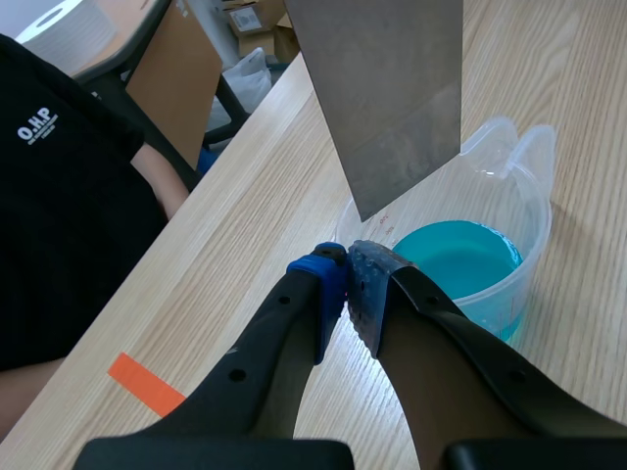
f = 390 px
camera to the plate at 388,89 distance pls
~9.8 cm
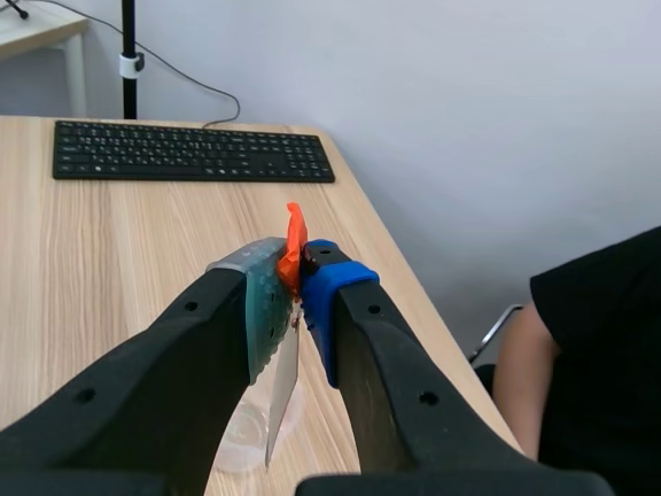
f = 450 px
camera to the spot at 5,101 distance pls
~95.0 cm
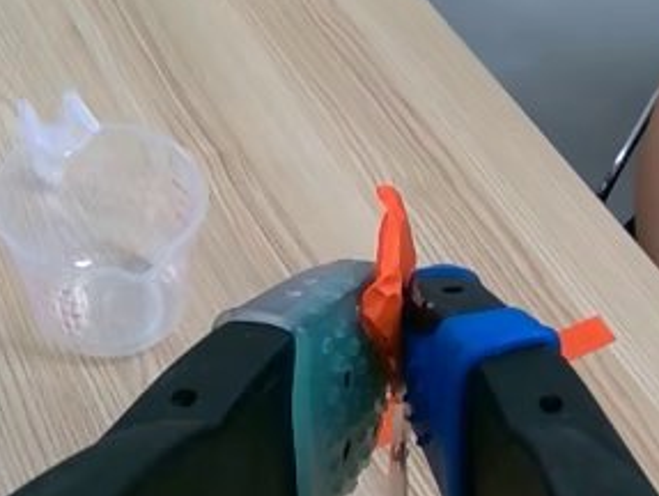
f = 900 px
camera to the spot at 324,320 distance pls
~11.3 cm
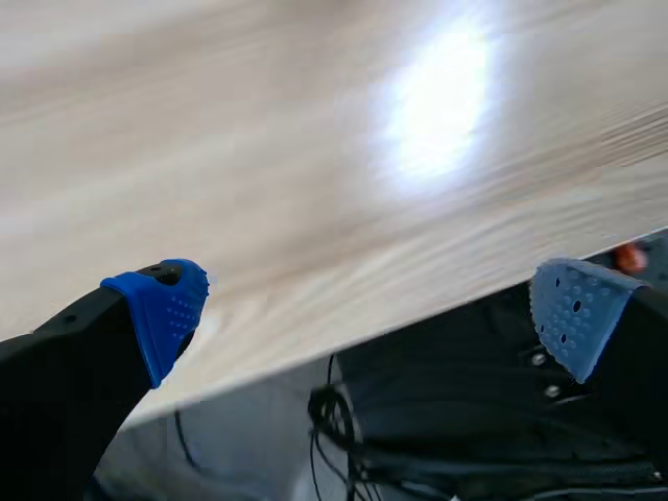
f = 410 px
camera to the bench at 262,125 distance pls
~21.2 cm
